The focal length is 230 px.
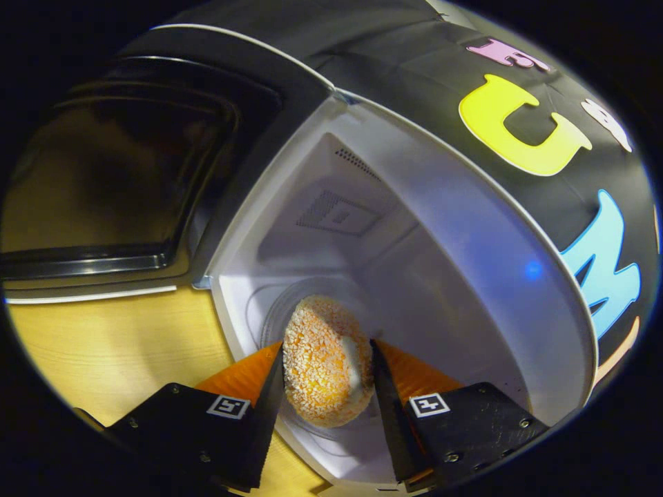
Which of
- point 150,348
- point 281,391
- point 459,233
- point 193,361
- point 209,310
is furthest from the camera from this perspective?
point 209,310

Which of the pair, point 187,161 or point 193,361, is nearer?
point 187,161

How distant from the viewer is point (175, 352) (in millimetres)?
148

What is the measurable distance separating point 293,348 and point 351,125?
0.146m

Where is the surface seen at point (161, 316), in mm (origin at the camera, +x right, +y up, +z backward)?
(-166, -75, -162)

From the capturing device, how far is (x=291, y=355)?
4.45 inches

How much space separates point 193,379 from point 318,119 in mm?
256

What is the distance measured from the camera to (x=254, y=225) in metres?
0.161

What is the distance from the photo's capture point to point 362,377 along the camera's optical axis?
0.106 m

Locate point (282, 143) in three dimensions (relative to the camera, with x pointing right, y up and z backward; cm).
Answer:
(-3.0, 7.5, -12.4)

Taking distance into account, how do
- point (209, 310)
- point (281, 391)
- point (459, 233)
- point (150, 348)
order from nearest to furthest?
point (459, 233), point (281, 391), point (150, 348), point (209, 310)

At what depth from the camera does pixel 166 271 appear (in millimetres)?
153

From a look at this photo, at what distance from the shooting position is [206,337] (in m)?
0.182

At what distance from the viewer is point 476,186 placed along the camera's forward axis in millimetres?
65

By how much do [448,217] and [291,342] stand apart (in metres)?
0.110

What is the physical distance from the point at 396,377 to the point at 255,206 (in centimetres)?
15.1

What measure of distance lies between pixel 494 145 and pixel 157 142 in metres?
0.574

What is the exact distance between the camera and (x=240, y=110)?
0.290 ft

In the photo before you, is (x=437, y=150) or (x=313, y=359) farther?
(x=313, y=359)

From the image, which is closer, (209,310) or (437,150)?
(437,150)

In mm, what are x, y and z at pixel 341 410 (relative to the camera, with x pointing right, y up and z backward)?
(6, -102, -93)

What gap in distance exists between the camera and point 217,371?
0.534ft

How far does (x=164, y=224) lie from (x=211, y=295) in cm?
11.8
